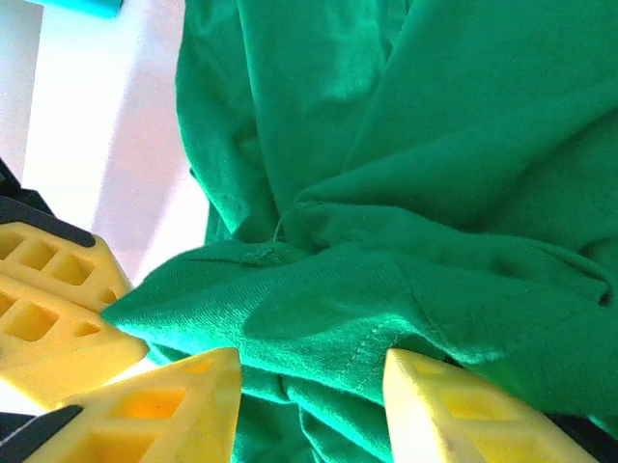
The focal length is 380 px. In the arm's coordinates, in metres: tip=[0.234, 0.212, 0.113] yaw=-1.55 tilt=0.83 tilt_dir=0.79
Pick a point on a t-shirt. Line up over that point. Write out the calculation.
T-shirt: at (386, 289)
Spot straight below the gripper: (325, 362)
Offset right in the image ≈ 0.018 m
Offset up in the image ≈ 0.020 m
Image right, in the arm's axes = (cos(yaw), sin(yaw)) = (cos(-1.55), sin(-1.55)) = (0.021, -1.000)
Image up, in the arm's axes = (-sin(yaw), cos(yaw)) = (1.000, 0.021)
Move = offset right × image right + offset up × image up = 0.018 × (0.021, -1.000) + 0.020 × (1.000, 0.021) = (0.020, -0.018) m
Target = tip + move = (0.234, 0.212) + (0.020, -0.018) = (0.254, 0.194) m
Length of the move = √(0.020² + (-0.018)²) = 0.027 m
Lined up before moving (within 0.02 m)? 0.027 ≥ 0.02, so no
